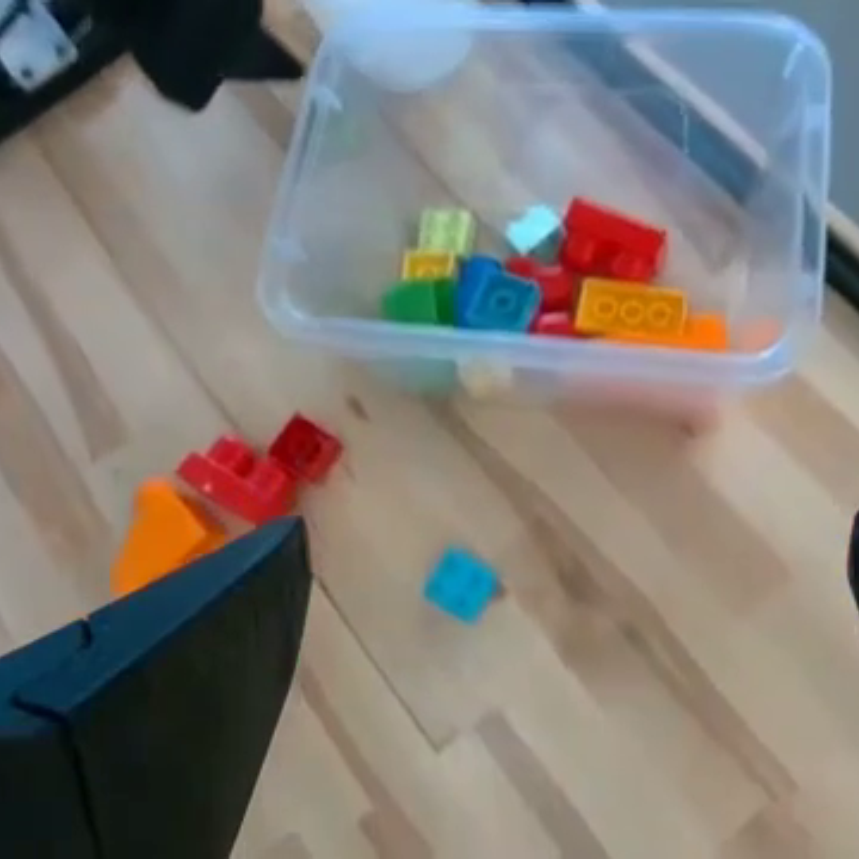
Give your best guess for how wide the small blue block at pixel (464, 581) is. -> Probably around 3.5 centimetres.
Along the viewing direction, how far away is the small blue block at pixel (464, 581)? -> The depth is 43.9 centimetres.
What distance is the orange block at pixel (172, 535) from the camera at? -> 45.7 centimetres or so.
